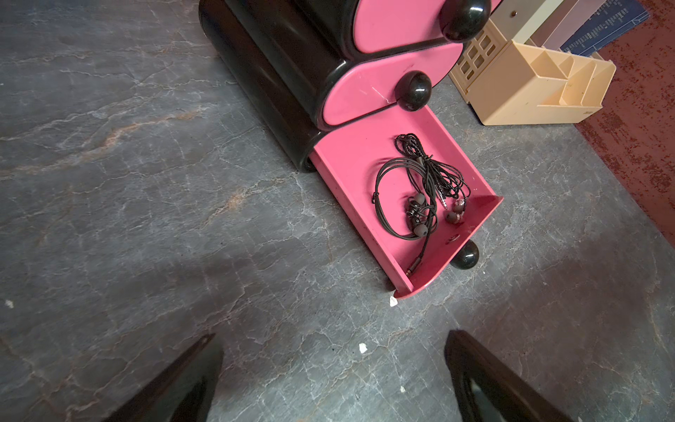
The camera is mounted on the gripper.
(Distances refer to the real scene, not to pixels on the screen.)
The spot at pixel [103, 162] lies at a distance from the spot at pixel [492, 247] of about 41 centimetres.
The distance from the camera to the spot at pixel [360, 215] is 20 centimetres.
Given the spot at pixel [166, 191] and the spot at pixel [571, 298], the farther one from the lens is the spot at pixel [571, 298].
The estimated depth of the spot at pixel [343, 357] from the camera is 19 centimetres.
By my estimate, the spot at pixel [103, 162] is 19 centimetres from the camera.
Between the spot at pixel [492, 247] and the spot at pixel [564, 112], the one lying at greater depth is the spot at pixel [564, 112].
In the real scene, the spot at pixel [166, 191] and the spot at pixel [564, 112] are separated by 65 centimetres, point to point.
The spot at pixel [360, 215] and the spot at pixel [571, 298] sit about 31 centimetres from each other.
